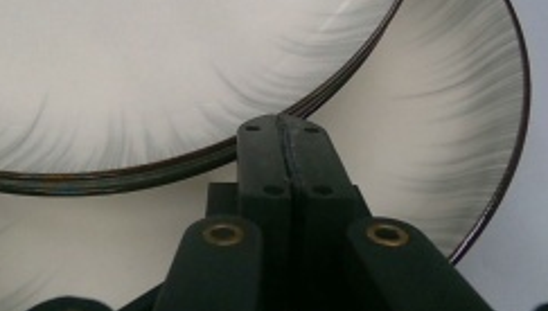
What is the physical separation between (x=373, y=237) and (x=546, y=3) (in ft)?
0.495

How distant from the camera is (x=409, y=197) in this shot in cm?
12.7

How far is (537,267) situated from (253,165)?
0.087 m

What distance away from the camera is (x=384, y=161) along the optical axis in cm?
14.6

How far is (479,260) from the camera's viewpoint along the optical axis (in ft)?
0.425

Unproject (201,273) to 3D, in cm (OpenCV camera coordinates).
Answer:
(-0.9, 1.5, 6.3)

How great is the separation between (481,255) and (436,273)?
0.242 feet

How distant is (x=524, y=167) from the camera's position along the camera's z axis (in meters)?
0.145

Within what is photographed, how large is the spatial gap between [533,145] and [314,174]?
0.314ft

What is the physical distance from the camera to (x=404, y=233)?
7.3 cm

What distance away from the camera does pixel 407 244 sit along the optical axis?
7.1 cm

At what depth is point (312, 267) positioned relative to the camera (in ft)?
0.258

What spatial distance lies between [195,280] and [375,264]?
0.024m

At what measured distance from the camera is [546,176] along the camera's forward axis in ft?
0.472

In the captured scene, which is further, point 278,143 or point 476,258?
point 476,258

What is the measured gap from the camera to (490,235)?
0.133 metres

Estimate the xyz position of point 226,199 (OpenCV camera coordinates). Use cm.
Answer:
(-0.9, 0.8, 8.9)

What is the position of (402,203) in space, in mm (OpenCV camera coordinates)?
(32, 12, 126)

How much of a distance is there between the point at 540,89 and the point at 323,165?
0.353ft
